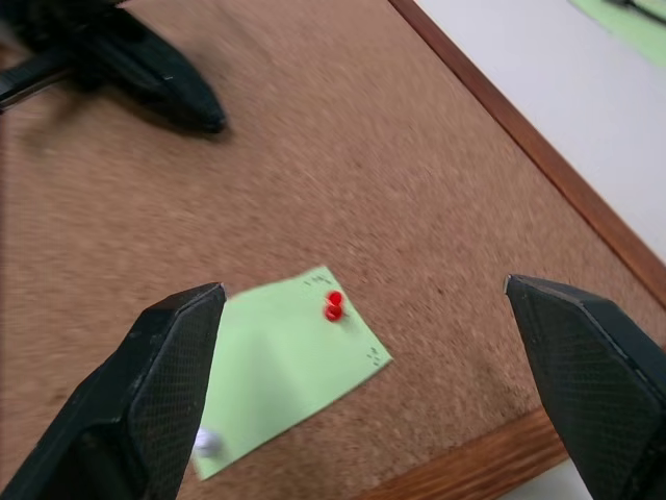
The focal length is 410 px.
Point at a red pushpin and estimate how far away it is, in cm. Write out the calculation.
Position in the image: (333, 305)
Edges: (334, 291), (334, 321)
Size in the image = 321 - 291 = 30 px
True size ≈ 1.2 cm
Distance from the camera = focal length × true size / size in the image = 410 × 1.2 / 30 = 16.4 cm
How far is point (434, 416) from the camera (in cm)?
14.8
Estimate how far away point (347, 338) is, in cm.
16.0
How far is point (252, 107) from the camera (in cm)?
22.7
